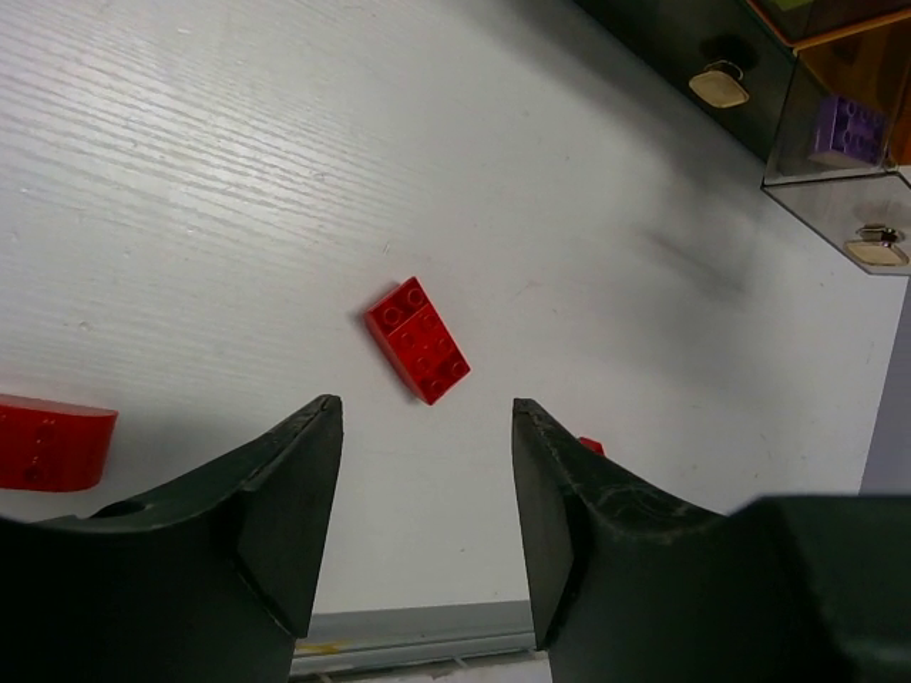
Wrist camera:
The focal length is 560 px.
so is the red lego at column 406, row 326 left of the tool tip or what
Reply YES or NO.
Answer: YES
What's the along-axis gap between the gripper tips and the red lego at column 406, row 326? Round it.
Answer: 0.11 meters
